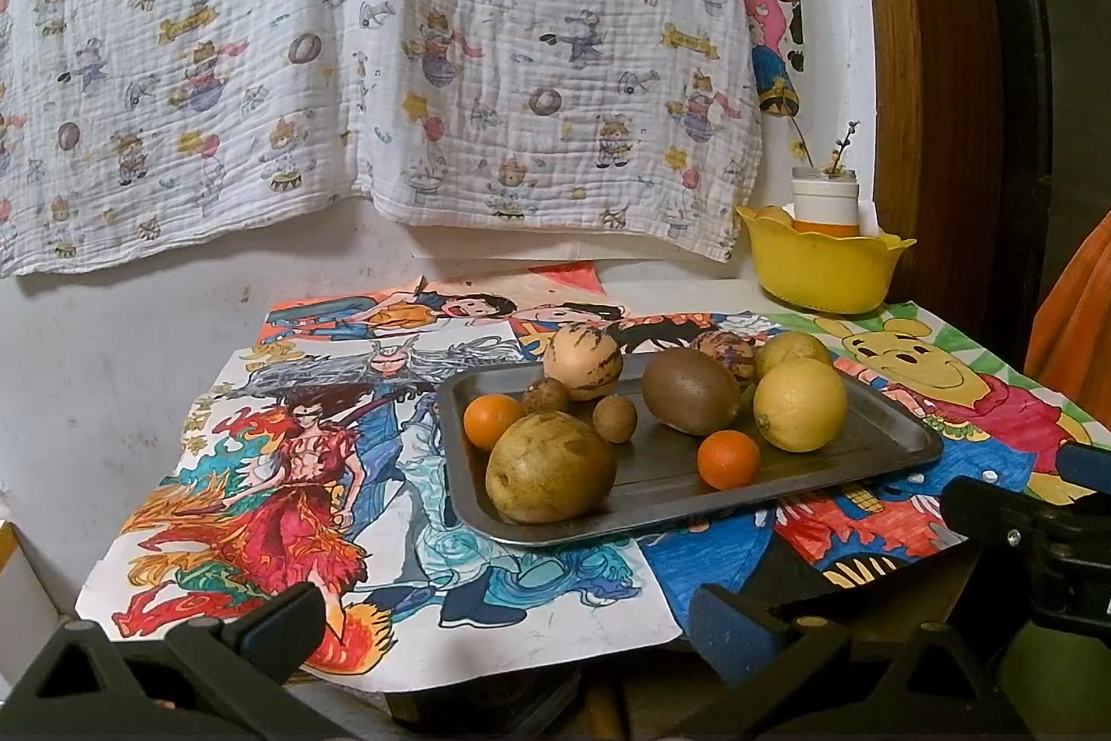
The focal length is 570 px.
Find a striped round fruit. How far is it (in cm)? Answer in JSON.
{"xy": [582, 362], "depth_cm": 36.2}
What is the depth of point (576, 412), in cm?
37.5
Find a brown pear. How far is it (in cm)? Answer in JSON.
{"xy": [549, 466], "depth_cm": 23.6}
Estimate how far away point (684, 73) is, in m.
0.522
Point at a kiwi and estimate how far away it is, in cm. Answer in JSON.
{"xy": [691, 390], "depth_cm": 31.9}
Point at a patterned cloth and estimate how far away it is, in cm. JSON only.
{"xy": [364, 71], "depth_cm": 47.0}
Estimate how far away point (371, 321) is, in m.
0.560
